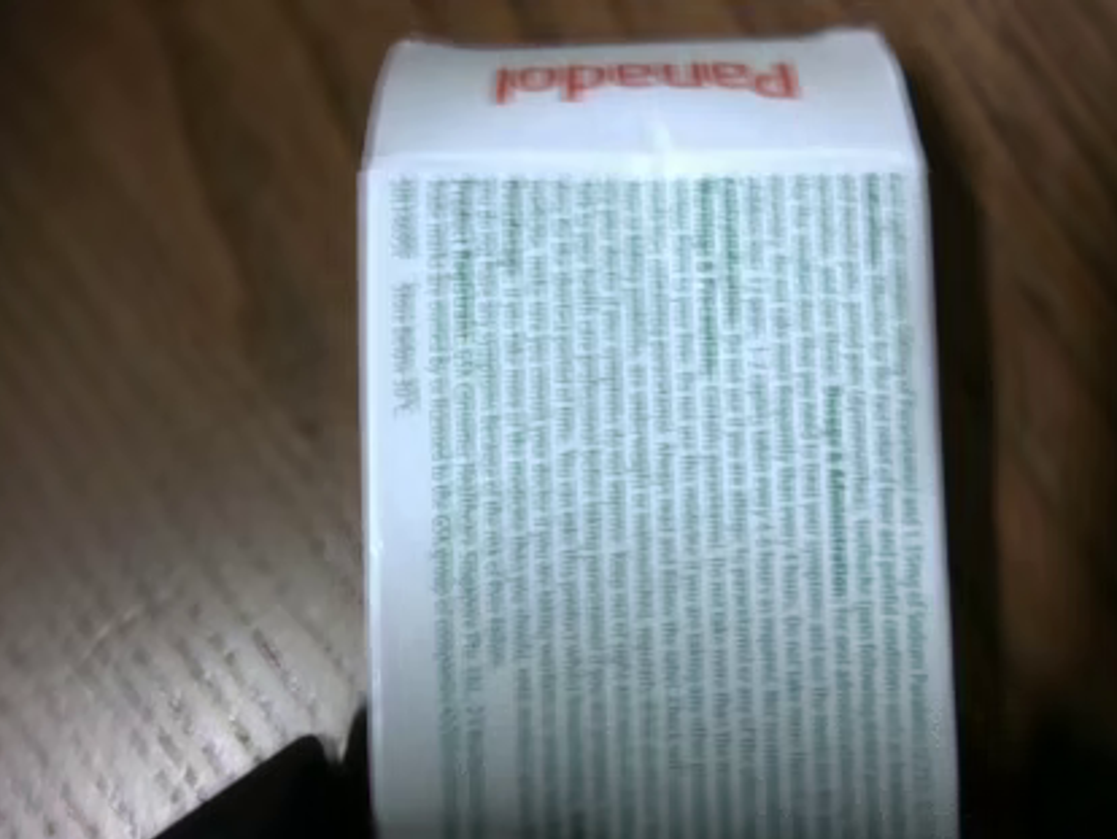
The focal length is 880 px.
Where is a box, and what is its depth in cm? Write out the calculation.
Location: (665, 724)
Endpoints: (367, 512), (939, 497)
Size in pixels = √((939 - 367)² + (512 - 497)²) = 572 px
Physical size ≈ 5.1 cm
Depth = focal length · physical size / size in pixels = 880 · 5.1 / 572 = 7.8 cm
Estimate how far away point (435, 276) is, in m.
0.079
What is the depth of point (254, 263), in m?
0.106
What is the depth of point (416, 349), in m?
0.079
